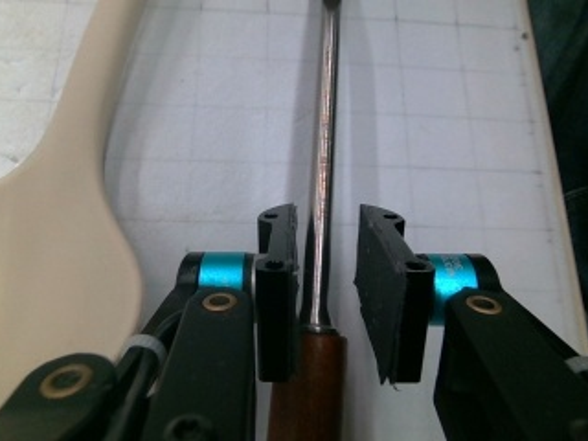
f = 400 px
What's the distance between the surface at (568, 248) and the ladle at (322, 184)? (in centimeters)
The distance is about 8.5 cm.
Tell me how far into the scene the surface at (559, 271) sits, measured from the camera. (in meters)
Estimated at 0.131 m.
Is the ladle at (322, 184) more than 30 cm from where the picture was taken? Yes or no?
no
